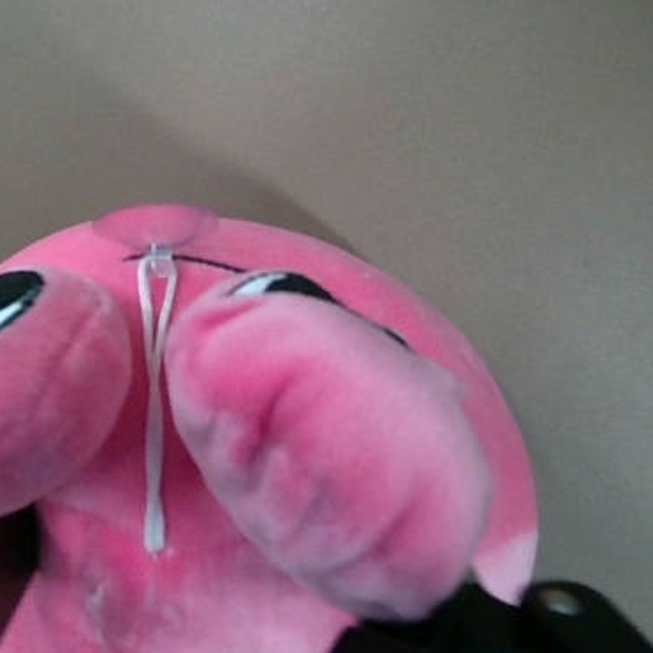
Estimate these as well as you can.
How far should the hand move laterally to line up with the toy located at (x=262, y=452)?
right 1.4 cm
